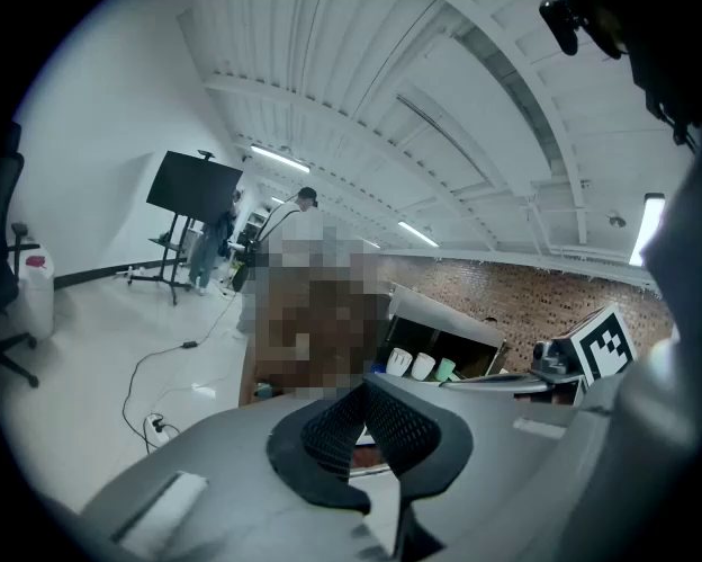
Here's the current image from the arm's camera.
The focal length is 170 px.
<question>What's the distance from my viewpoint to the spot at (486, 359)?</question>
<answer>69 centimetres</answer>
<question>What's the distance from my viewpoint to the spot at (489, 192)?</question>
<answer>174 centimetres</answer>
<question>What's the distance from my viewpoint to the spot at (216, 219)?</question>
<answer>155 centimetres</answer>
